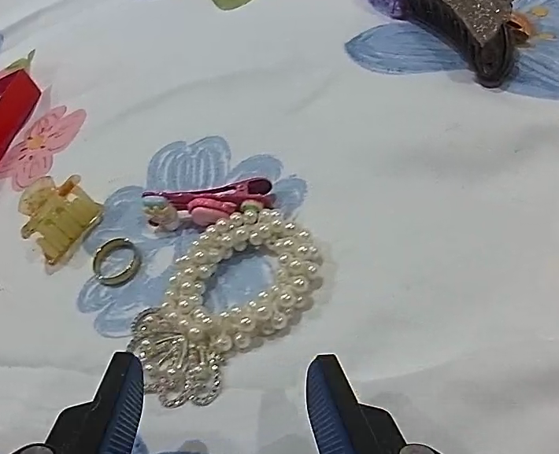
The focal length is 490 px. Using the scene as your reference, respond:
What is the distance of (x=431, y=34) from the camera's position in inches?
9.68

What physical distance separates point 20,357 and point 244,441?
4.71 inches

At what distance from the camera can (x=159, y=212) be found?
21.3 cm

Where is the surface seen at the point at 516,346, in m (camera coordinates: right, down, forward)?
(0.074, 0.036, 0.134)

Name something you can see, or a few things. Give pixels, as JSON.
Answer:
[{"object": "pearl bracelet", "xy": [249, 283]}]

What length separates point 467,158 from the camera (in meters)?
0.188

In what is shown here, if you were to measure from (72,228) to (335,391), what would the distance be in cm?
17.1

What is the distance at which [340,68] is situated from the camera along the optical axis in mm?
245

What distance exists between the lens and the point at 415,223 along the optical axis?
0.178 metres

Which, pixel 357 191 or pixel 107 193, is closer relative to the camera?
pixel 357 191

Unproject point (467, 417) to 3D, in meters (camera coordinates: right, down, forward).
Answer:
(0.055, 0.053, 0.124)

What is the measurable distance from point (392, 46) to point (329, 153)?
8.1 cm

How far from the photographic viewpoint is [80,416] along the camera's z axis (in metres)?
0.087

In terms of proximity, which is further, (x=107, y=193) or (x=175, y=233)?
(x=107, y=193)

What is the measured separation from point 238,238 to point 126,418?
0.104m

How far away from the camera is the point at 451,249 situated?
0.167 m

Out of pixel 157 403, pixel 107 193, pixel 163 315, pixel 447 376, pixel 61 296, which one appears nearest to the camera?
pixel 447 376

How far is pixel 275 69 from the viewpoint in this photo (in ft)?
0.854
